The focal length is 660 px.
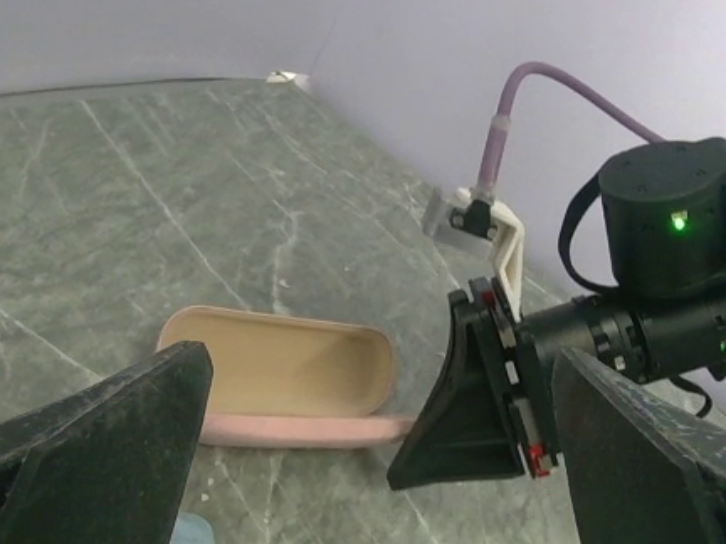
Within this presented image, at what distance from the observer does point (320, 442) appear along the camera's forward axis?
0.363 m

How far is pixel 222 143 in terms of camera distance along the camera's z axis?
65.8 cm

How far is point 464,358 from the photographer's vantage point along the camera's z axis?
1.102 ft

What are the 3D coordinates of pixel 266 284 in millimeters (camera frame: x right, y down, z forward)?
(-75, 10, 521)

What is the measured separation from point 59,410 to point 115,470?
0.013 m

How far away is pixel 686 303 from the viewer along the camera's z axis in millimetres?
319

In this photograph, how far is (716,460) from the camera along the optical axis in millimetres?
81

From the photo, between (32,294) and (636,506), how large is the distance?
39.4 centimetres

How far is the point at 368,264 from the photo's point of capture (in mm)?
614

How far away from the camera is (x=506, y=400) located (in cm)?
32.8

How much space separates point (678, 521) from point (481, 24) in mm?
787

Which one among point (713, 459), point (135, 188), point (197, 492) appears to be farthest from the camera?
point (135, 188)

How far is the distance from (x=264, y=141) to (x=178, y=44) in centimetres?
13.2

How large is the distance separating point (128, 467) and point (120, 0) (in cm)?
59.1

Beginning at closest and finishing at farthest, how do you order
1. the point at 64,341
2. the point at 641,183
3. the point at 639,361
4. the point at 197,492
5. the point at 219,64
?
the point at 641,183 < the point at 639,361 < the point at 197,492 < the point at 64,341 < the point at 219,64

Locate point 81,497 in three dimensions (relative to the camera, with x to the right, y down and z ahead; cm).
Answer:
(-4.0, 3.2, 9.5)

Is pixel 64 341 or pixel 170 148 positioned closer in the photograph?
pixel 64 341

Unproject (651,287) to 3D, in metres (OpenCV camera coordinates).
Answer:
(0.142, 0.008, 0.316)

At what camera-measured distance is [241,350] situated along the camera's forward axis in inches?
16.62

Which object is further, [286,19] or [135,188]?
[286,19]

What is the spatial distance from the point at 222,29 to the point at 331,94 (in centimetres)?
21.9

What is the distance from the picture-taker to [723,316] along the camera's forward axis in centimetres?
31.4

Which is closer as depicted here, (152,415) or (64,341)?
(152,415)
